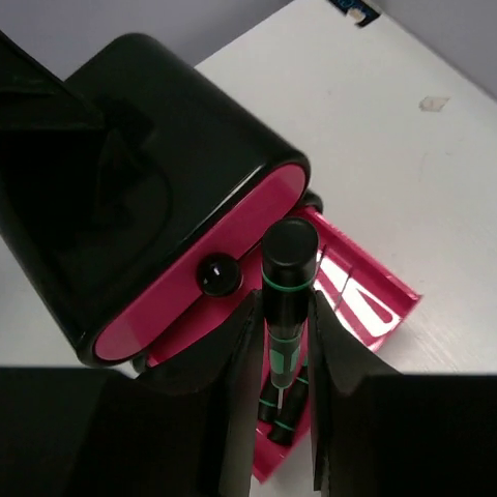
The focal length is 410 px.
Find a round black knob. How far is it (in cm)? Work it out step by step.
Pixel: (220, 273)
Opposite edges: (197, 275), (240, 275)
Size in the image = 240 − 197 = 43 px
Real size ≈ 2.8 cm
Depth = focal length × real size ÷ size in the image = 410 × 2.8 ÷ 43 = 26.7 cm
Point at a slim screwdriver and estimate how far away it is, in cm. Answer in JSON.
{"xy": [289, 260], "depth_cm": 11.3}
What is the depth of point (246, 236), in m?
0.282
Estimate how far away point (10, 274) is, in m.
0.489
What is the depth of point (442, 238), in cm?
40.1
